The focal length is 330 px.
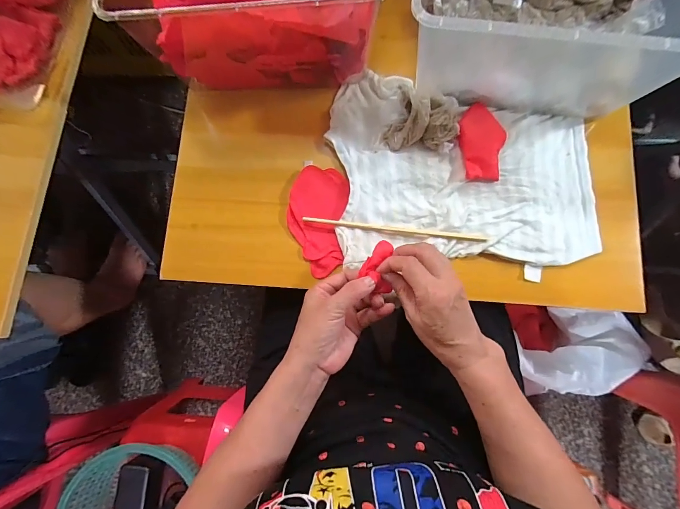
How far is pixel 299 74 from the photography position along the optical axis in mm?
435

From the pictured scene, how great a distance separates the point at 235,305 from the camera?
3.020ft

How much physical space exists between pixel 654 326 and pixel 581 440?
34.9 centimetres

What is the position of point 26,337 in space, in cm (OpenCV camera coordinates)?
(-47.6, 12.7, 49.1)

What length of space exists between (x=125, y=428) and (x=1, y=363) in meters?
0.291

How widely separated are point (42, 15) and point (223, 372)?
78.3cm

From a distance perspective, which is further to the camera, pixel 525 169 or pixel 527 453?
pixel 525 169

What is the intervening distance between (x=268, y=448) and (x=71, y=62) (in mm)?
560

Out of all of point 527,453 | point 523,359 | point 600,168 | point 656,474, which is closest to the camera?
point 527,453

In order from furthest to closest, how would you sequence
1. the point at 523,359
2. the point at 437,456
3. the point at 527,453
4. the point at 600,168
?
1. the point at 523,359
2. the point at 600,168
3. the point at 437,456
4. the point at 527,453

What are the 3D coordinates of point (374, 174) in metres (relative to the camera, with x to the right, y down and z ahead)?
(0.044, -0.104, 0.428)

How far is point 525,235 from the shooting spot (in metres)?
0.407

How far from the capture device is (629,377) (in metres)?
0.681

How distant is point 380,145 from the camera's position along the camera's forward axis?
43.9cm

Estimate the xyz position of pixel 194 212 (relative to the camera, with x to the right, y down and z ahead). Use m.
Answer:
(-0.195, -0.056, 0.438)

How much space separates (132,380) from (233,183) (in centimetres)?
75.0

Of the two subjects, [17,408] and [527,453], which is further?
[17,408]

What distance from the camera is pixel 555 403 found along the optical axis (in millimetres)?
829

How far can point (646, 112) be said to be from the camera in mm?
913

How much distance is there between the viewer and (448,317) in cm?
30.8

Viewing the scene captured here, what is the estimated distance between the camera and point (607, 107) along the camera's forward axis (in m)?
0.403

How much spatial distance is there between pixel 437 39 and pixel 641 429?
100.3 centimetres

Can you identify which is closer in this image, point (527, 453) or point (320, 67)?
point (527, 453)
